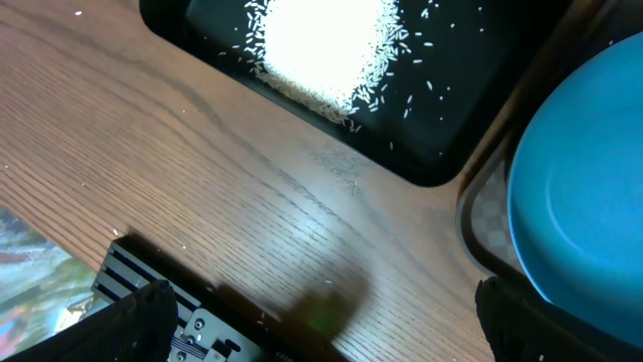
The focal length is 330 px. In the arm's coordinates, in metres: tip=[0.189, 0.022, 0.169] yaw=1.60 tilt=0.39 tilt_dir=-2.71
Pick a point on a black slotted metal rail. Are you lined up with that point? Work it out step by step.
Black slotted metal rail: pixel (141, 277)
Spot straight below the gripper: (358, 201)
Gap right in the image ≈ -0.201 m
Gap up in the image ≈ -0.077 m
Image right, in the arm's axes = (cos(yaw), sin(yaw)) = (cos(1.60), sin(1.60)) = (-0.029, 1.000)
Image up, in the arm's axes = (-sin(yaw), cos(yaw)) = (-1.000, -0.029)
Move = gap right × image right + gap up × image up = -0.201 × (-0.029, 1.000) + (-0.077) × (-1.000, -0.029) = (0.083, -0.199) m
Target = tip + move = (0.189, 0.022) + (0.083, -0.199) = (0.272, -0.177) m
Length of the move = √(0.083² + (-0.199)²) = 0.216 m
Lined up (within 0.02 m)? 0.216 ≥ 0.02, so no
